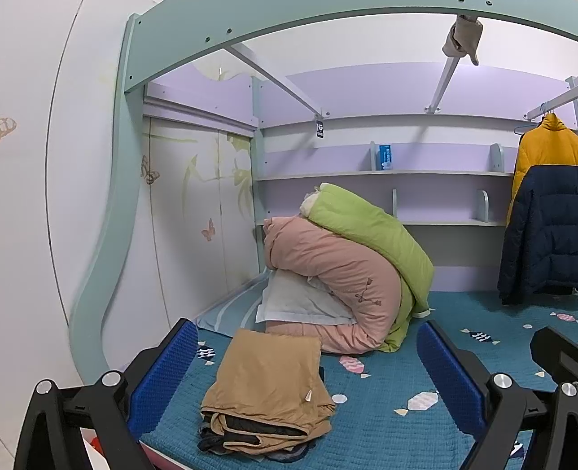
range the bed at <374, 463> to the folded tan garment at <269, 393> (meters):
0.290
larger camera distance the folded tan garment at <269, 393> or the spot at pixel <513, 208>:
spot at pixel <513, 208>
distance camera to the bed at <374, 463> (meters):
0.422
